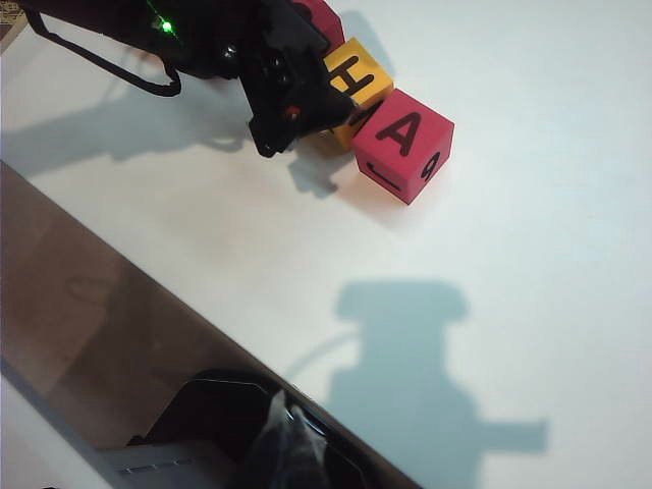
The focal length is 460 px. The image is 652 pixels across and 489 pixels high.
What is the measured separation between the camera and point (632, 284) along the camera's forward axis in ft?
1.030

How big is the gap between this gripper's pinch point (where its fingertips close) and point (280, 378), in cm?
27.3

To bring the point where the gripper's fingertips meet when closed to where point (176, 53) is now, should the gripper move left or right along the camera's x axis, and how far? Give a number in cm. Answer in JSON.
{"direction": "left", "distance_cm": 6.9}

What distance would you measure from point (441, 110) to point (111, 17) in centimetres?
24.6

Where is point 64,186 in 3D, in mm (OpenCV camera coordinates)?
(-238, -50, 414)

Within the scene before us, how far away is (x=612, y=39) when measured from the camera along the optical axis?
36.2 cm

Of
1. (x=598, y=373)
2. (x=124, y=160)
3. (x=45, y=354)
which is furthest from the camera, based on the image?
(x=45, y=354)

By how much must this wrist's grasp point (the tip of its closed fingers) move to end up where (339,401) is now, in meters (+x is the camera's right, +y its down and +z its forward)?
(0.014, 0.075, 0.231)

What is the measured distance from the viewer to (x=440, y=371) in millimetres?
320

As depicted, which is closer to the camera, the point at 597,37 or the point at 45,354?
the point at 597,37

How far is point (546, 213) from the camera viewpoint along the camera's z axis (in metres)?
0.336

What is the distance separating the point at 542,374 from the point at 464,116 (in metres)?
0.198

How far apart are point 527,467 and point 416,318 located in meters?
0.115

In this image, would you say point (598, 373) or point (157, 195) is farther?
point (157, 195)

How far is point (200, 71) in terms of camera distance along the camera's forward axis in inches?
9.90

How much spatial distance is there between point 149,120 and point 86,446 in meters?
0.280

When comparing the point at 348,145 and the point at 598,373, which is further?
the point at 348,145

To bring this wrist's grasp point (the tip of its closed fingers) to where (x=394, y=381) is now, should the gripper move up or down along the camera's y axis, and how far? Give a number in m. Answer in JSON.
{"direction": "down", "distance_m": 0.059}

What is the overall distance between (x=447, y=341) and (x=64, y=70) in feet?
1.415

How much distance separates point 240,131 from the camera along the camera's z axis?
1.305 feet

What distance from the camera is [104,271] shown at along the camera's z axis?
4.106ft

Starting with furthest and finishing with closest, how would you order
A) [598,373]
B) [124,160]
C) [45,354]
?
[45,354] > [124,160] > [598,373]

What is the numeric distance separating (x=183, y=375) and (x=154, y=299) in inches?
8.43

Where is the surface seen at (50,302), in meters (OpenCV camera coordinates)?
(-0.759, 0.159, 1.257)

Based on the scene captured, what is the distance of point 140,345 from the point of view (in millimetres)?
1184

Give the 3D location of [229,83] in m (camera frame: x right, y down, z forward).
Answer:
(-0.091, -0.142, 0.412)

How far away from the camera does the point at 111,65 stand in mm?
434
